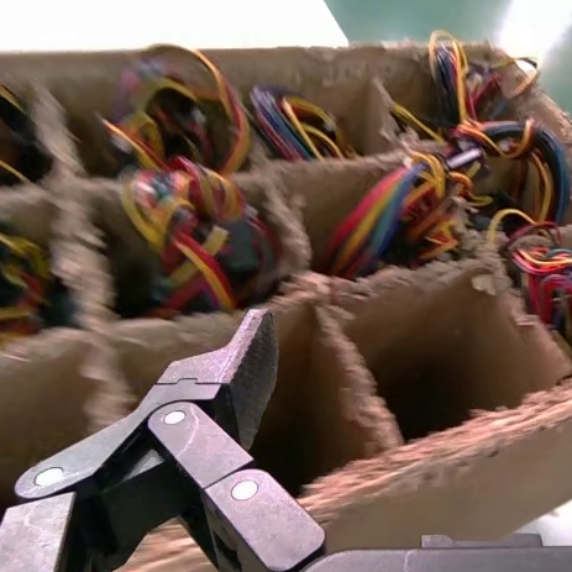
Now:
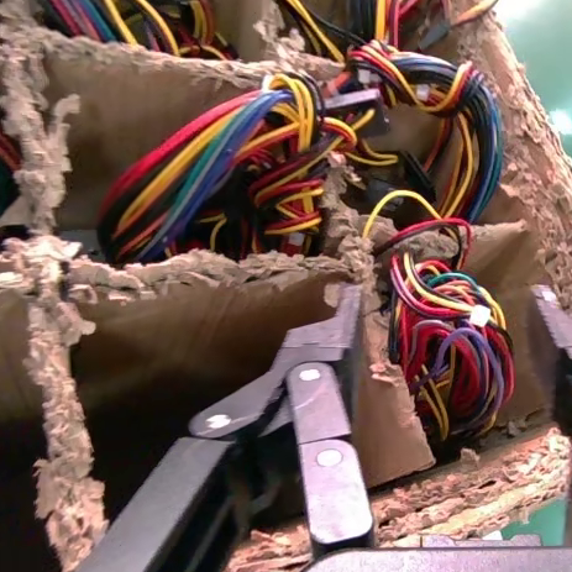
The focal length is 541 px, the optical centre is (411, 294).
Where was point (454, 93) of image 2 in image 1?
[527, 140]
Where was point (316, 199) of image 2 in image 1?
[452, 228]
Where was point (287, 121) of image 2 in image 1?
[424, 182]
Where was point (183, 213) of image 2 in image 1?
[380, 246]
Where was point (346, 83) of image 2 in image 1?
[451, 152]
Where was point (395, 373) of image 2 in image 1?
[534, 319]
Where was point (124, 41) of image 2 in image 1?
[317, 158]
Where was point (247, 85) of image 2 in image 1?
[390, 168]
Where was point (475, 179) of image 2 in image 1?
[553, 196]
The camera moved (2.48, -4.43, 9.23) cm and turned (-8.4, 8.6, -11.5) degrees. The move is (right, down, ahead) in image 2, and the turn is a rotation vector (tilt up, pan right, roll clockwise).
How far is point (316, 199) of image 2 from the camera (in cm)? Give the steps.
Same point in image 1: (452, 228)
Lens distortion: small
Without the rotation = (452, 228) rotated by (8.4, -8.6, 11.5) degrees = (392, 148)
Parallax in x = 392 - 316 = 76 px
Pixels from centre = 392 - 411 = -19 px
Depth = (focal length · move right - pixels from centre · move ahead) / parallax = (541 · 2.48 - (-19) · 9.23) / 76 = (1341.68 - (-175.37)) / 76 = 1517.05 / 76 = 20.0 cm
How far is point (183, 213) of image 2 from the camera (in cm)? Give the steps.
Same point in image 1: (380, 246)
Lens distortion: small
Without the rotation = (380, 246) rotated by (8.4, -8.6, 11.5) degrees = (315, 149)
Parallax in x = 315 - 183 = 132 px
Pixels from centre = 315 - 411 = -96 px
Depth = (focal length · move right - pixels from centre · move ahead) / parallax = (541 · 2.48 - (-96) · 9.23) / 132 = (1341.68 - (-886.08)) / 132 = 2227.76 / 132 = 16.9 cm
